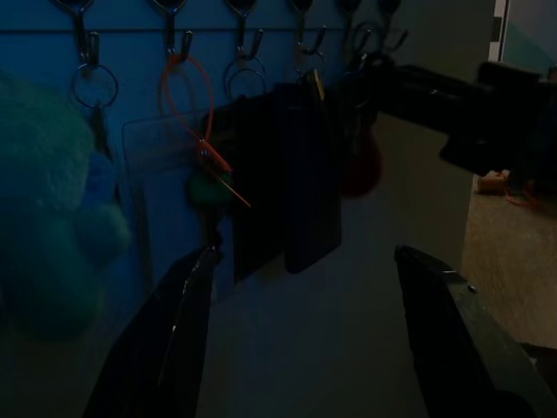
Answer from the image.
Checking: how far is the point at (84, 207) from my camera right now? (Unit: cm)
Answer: Looks like 14.9cm.
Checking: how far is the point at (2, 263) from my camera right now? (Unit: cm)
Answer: Maybe 13.4cm.
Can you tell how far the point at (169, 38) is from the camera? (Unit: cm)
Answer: About 19.3cm from the camera.
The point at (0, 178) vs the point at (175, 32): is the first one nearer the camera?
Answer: yes
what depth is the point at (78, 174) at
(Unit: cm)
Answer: 14.6cm, roughly.
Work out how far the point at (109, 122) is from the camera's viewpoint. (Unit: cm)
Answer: The point at (109, 122) sits about 18.3cm away.
